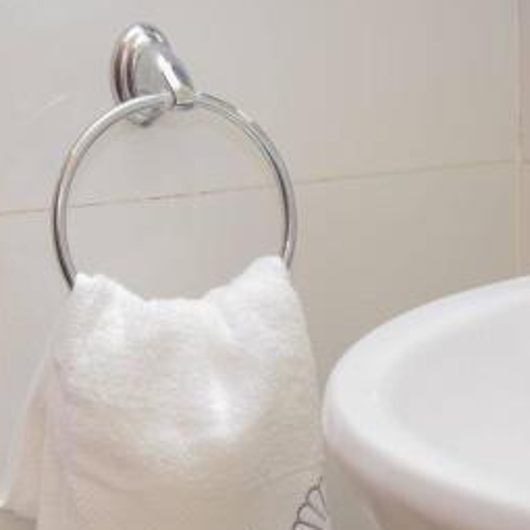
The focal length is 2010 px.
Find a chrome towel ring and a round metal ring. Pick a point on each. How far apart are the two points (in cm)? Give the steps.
Chrome towel ring: pixel (148, 102), depth ~ 135.3 cm
Round metal ring: pixel (167, 104), depth ~ 135.8 cm
Offset across the image ~ 1.3 cm
Depth offset = 135.8 - 135.3 = 0.5 cm
Total distance = sqrt(offset across the image**2 + depth offset**2) = sqrt(1.3**2 + 0.5**2) = 1.4 cm
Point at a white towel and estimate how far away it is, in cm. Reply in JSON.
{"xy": [177, 454], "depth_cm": 131.7}
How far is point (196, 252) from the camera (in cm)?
146.3
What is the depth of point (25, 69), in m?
1.38
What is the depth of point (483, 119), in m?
1.53
